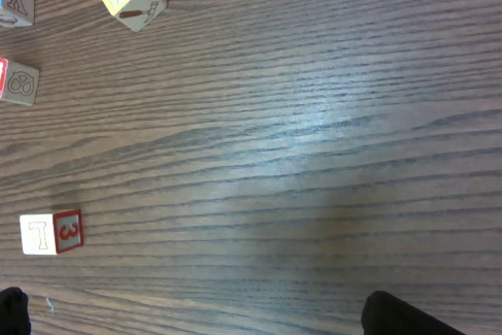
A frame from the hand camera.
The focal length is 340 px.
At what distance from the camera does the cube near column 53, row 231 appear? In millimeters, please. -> 234 mm from the camera.
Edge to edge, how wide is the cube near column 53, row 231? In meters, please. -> That'd be about 0.029 m.
